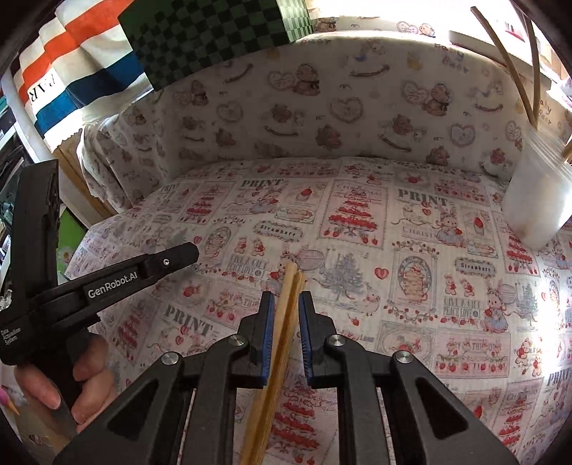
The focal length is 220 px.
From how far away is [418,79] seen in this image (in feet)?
0.435

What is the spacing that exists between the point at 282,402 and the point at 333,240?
0.123 m

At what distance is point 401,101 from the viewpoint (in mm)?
160

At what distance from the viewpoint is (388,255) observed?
0.154 meters

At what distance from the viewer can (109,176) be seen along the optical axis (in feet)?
1.221

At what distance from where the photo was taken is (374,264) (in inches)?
5.99

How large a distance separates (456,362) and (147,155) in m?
0.484

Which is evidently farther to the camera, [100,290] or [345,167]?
[345,167]

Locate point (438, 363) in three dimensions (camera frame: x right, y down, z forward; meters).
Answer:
(0.097, 0.078, 0.098)

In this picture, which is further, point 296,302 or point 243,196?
point 243,196

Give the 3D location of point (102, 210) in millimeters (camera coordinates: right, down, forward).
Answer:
(-1071, -181, 939)

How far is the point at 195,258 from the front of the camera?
178mm

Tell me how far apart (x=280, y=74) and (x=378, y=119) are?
109mm

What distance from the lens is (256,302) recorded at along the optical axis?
0.159 meters

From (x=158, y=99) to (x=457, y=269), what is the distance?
0.381 meters

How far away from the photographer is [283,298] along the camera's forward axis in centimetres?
14.9

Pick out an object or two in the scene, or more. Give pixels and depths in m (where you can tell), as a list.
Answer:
- white plastic cup (536,200)
- printed tablecloth (393,228): 0.164 m
- green checkered box (214,32)

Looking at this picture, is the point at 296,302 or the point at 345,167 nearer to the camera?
the point at 296,302
